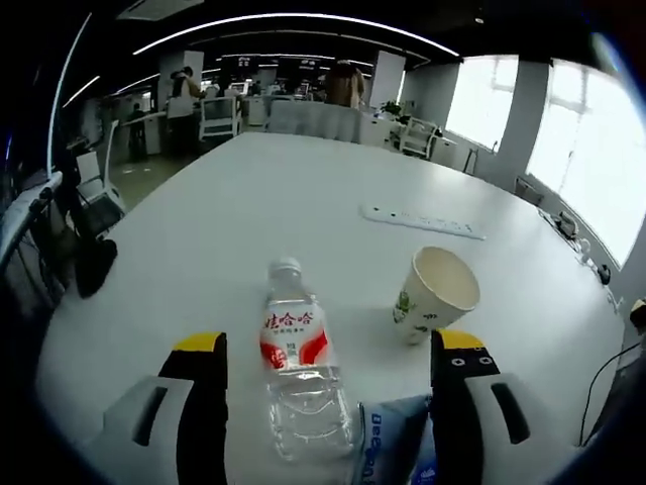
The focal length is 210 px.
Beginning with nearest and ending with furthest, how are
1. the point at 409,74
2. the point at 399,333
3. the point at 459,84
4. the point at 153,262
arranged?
the point at 399,333, the point at 153,262, the point at 459,84, the point at 409,74

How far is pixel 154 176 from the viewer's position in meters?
2.00

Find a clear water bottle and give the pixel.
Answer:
(295,354)

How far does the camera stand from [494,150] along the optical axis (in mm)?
2243

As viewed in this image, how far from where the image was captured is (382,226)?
0.35 m

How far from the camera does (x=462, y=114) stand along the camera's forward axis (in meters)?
2.92

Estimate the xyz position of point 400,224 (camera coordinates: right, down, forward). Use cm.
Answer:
(12.6, -2.7, 36.6)

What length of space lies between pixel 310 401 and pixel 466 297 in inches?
5.92

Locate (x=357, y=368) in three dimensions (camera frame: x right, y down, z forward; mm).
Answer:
(25, 114, 164)

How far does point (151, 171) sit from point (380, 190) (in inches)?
126.74

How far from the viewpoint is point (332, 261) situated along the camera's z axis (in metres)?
0.27

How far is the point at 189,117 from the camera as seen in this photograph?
81.39 inches

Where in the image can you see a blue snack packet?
(389, 450)

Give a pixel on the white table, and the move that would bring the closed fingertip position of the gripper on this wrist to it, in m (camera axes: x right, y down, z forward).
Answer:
(261, 192), offset (-0.125, -0.141, 0.261)

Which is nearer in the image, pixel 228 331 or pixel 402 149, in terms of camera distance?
pixel 228 331

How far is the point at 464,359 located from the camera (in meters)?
0.06

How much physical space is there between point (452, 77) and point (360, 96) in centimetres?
295.3

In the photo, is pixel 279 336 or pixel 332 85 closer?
pixel 279 336

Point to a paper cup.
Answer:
(435, 293)

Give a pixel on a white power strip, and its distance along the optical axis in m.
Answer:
(423, 220), 0.391 m

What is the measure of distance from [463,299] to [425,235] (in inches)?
8.18

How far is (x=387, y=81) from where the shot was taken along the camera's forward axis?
4268 millimetres
